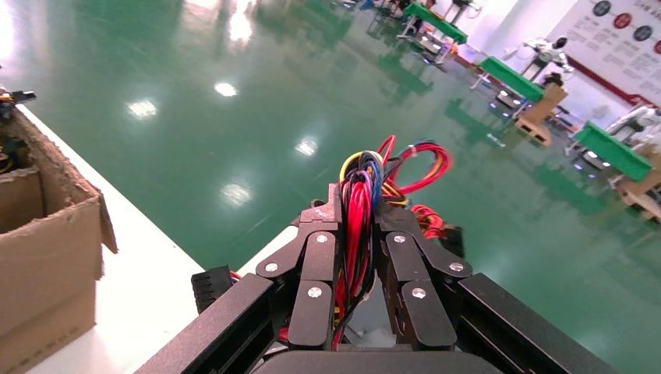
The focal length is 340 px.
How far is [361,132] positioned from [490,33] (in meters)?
4.38

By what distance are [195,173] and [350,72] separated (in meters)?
2.04

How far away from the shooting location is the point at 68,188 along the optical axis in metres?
0.35

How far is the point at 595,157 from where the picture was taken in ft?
16.64

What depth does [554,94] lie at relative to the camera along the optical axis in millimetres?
4565

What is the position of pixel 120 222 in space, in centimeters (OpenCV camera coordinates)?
(-39.7, 6.0, 63.3)

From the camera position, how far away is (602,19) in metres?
5.34

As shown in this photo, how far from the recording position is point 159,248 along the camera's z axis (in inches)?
24.76

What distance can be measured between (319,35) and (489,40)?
3.52 meters

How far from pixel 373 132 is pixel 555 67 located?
4189mm

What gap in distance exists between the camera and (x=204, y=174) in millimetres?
1669

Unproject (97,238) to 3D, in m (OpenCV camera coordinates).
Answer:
(-0.255, 0.051, 0.366)

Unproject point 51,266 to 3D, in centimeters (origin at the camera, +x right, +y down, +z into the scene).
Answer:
(-28.1, 7.5, 33.6)

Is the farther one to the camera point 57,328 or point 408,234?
point 57,328

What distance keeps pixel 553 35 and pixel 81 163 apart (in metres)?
6.96

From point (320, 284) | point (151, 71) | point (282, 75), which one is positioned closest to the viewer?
point (320, 284)

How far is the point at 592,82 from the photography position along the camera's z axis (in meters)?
5.67

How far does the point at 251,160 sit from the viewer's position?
1.87 metres

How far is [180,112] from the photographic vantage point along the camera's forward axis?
1893mm

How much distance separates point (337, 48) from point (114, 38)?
6.735 ft

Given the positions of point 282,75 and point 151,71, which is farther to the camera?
point 282,75

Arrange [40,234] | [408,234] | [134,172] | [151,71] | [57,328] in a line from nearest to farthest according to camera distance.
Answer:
[408,234]
[40,234]
[57,328]
[134,172]
[151,71]

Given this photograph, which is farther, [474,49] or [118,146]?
[474,49]
